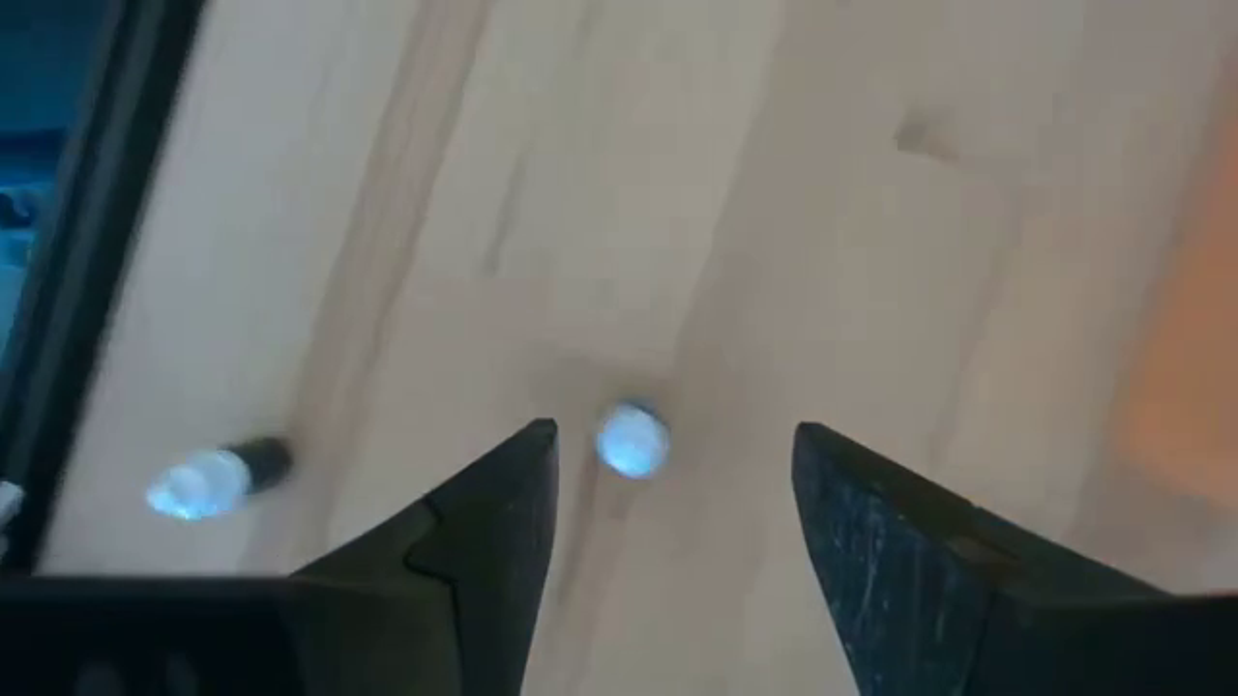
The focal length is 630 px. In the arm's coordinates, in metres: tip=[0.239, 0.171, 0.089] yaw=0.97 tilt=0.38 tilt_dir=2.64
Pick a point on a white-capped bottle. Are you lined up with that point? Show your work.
White-capped bottle: pixel (633, 443)
Going straight down, the gripper lands at: (663, 411)
Error right in the image ≈ -0.010 m
Error up in the image ≈ -0.005 m
Image right, in the arm's axes = (cos(yaw), sin(yaw)) = (cos(0.97), sin(0.97)) = (0.565, 0.825)
Image up, in the arm's axes = (-sin(yaw), cos(yaw)) = (-0.825, 0.565)
Move = error right * image right + error up * image up = -0.010 * (0.565, 0.825) + (-0.005) * (-0.825, 0.565) = (-0.002, -0.011) m
Target = tip + move = (0.239, 0.171) + (-0.002, -0.011) = (0.237, 0.160) m
Length of the move = sqrt((-0.002)^2 + (-0.011)^2) = 0.011 m
Lined up (within 0.02 m)? 0.011 < 0.02, so yes
